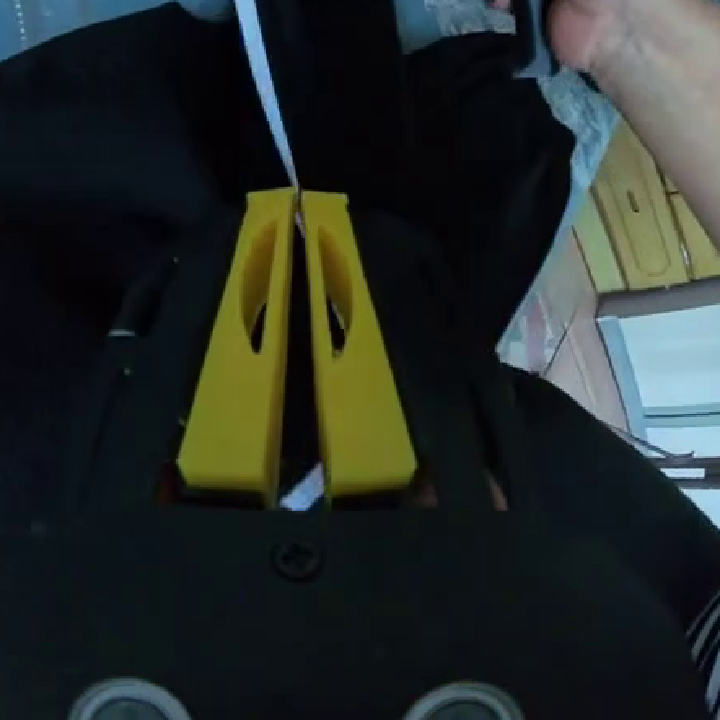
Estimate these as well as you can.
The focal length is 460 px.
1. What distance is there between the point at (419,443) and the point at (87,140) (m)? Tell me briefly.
Looks like 0.178 metres.
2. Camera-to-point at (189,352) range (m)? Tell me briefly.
Maybe 0.080 metres.
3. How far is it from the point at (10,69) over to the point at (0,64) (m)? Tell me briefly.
It comes to 0.007 metres.
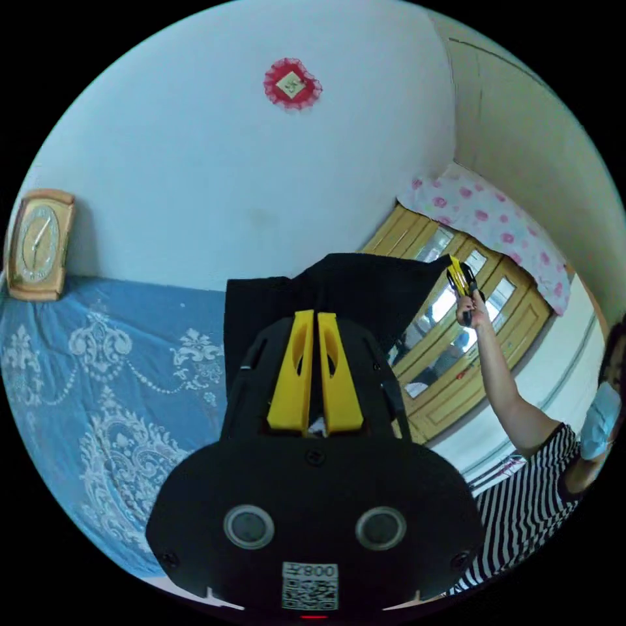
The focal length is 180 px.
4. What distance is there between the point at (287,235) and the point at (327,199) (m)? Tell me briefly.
Looks like 0.348 metres.
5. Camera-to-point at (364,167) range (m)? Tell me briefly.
Maybe 0.944 metres.
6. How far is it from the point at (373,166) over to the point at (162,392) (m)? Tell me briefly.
It comes to 1.670 metres.
